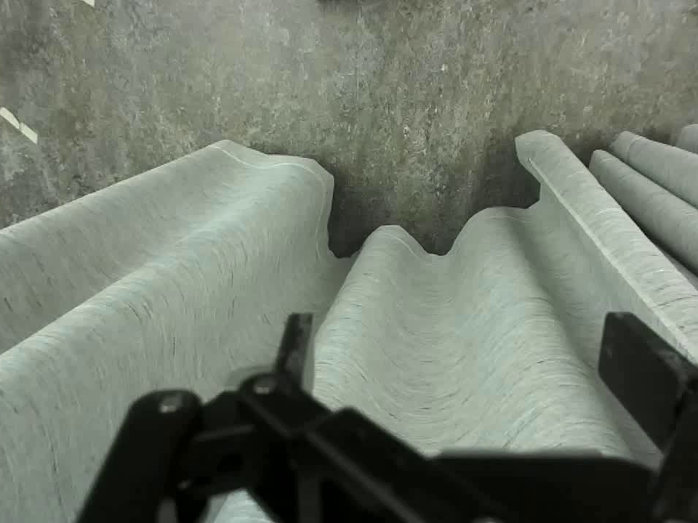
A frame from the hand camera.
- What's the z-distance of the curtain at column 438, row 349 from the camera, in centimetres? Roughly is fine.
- Approximately 78 cm.
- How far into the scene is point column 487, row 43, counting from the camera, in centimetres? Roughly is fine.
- The camera is 124 cm from point column 487, row 43.
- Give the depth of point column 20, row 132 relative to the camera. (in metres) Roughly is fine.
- It's about 1.59 m away.
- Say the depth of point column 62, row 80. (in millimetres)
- The depth is 1507 mm.
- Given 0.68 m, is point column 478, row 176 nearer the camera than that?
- No
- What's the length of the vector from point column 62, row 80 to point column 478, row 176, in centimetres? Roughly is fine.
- My estimate is 118 cm.
